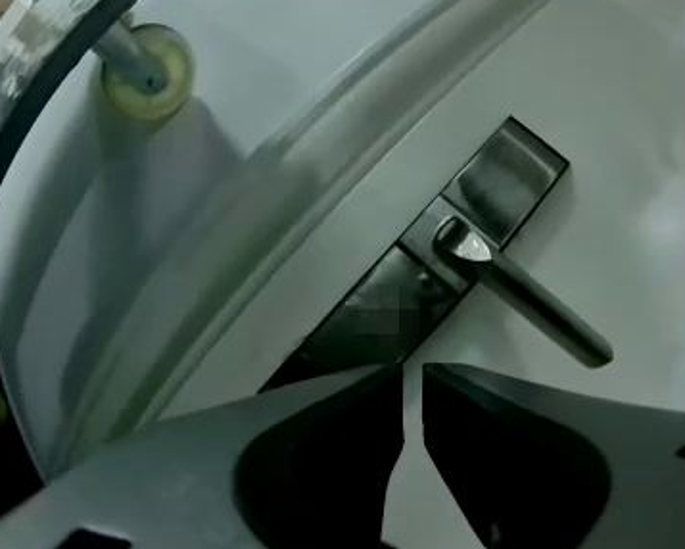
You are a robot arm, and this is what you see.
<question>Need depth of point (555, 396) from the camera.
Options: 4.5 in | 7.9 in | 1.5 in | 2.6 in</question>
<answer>2.6 in</answer>
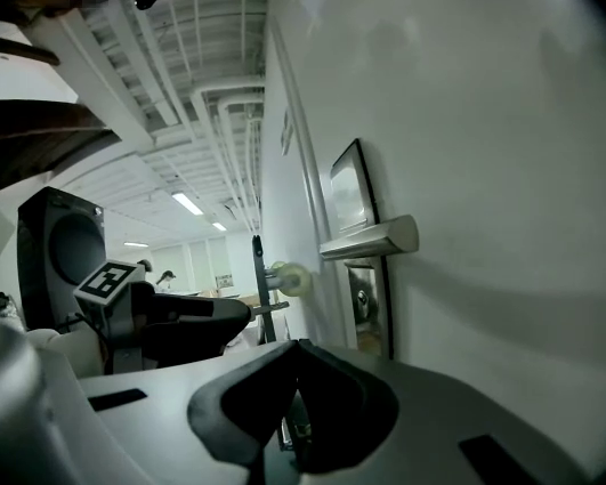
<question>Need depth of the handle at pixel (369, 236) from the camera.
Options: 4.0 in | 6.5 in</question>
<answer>4.0 in</answer>
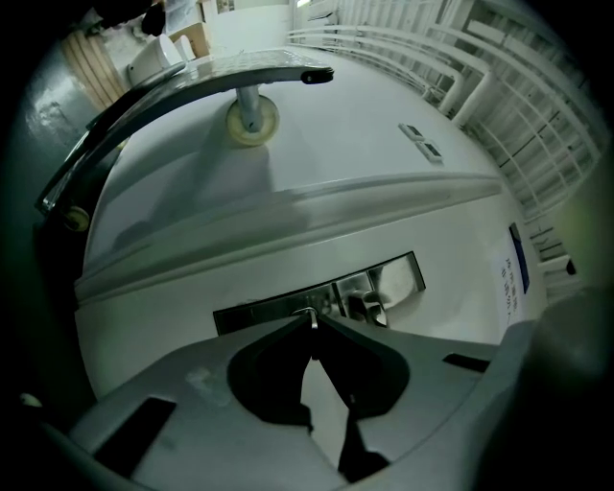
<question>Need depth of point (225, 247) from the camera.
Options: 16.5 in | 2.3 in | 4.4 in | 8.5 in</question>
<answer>8.5 in</answer>
